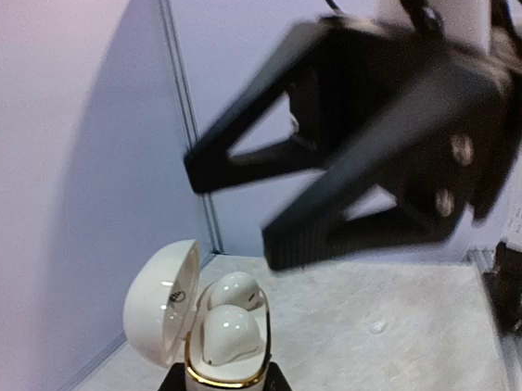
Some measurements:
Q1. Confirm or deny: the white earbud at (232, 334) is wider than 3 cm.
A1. No.

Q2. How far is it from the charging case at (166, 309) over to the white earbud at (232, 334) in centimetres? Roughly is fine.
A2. About 2 cm.

